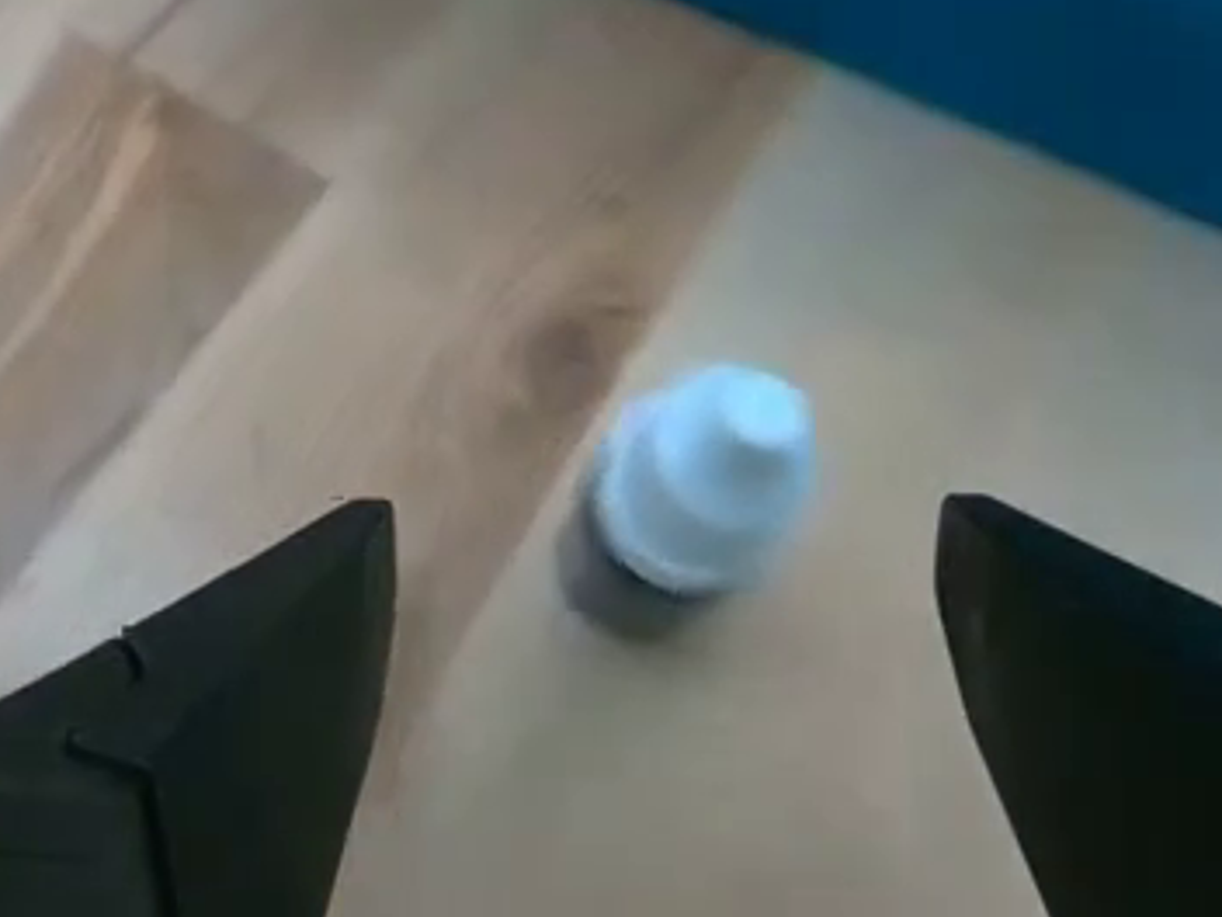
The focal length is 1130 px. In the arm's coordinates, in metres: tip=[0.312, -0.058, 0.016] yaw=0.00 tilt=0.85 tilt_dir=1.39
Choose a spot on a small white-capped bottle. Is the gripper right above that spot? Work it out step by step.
Small white-capped bottle: at (692, 494)
Going straight down, the gripper lands at: (677, 555)
Gap right in the picture ≈ -0.005 m
Gap up in the picture ≈ -0.001 m
Picture right, in the arm's axes = (cos(yaw), sin(yaw)) = (cos(0.00), sin(0.00)) = (1.000, 0.000)
Picture up, in the arm's axes = (-sin(yaw), cos(yaw)) = (0.000, 1.000)
Move = gap right · picture right + gap up · picture up = -0.005 · (1.000, 0.000) + (-0.001) · (0.000, 1.000) = (-0.005, -0.001) m
New position = tip + move = (0.312, -0.058) + (-0.005, -0.001) = (0.307, -0.059) m
Length of the move = √((-0.005)² + (-0.001)²) = 0.005 m
Lined up (within 0.02 m)? 0.005 < 0.02, so yes
